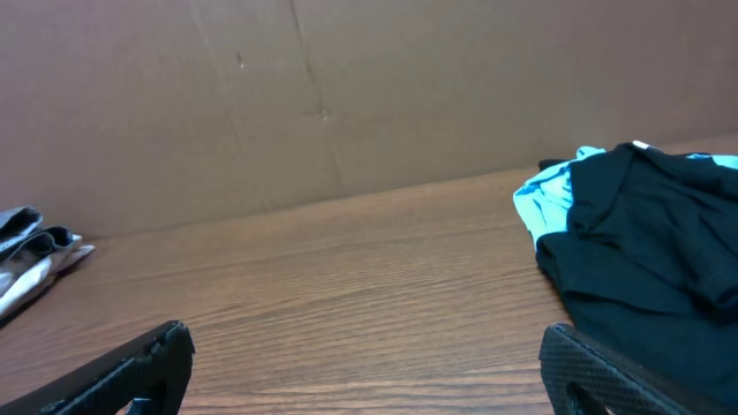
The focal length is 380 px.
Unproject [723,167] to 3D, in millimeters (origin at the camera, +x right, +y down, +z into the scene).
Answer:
(377, -40, 391)

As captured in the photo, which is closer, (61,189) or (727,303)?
(727,303)

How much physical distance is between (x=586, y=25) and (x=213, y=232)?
660mm

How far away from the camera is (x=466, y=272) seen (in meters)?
0.404

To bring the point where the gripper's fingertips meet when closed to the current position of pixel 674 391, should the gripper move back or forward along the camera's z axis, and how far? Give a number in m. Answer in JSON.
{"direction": "back", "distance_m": 0.035}

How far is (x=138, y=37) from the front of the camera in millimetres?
556

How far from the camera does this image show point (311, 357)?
1.117ft

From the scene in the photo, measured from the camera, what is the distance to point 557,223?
0.427 meters

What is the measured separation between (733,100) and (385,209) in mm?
554

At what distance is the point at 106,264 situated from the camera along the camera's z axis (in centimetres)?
61.5

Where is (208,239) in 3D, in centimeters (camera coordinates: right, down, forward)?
(-26.1, 5.5, 61.8)

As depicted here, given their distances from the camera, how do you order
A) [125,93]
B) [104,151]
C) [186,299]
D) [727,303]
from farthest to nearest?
[104,151] → [125,93] → [186,299] → [727,303]

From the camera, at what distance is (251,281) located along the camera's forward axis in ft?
1.564

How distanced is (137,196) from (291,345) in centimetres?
49.3

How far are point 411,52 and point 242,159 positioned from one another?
326 millimetres

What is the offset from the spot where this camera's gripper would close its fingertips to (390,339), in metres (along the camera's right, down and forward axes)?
(0.023, 0.087, 0.246)

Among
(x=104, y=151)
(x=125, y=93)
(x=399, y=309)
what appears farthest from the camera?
(x=104, y=151)

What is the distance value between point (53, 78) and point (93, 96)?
0.063m

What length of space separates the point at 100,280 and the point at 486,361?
56.9cm

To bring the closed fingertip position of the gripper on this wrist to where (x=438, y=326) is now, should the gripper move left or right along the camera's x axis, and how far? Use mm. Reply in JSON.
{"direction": "right", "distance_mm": 67}

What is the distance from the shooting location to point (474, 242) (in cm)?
45.0

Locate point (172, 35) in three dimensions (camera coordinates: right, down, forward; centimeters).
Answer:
(-28.8, -25.5, 55.4)

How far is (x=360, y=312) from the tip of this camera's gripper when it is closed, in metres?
0.295

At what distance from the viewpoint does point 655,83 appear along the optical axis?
1.831 ft

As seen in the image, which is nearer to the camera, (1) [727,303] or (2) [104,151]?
(1) [727,303]

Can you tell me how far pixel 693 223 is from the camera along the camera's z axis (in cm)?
32.3

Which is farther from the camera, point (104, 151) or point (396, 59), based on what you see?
point (104, 151)
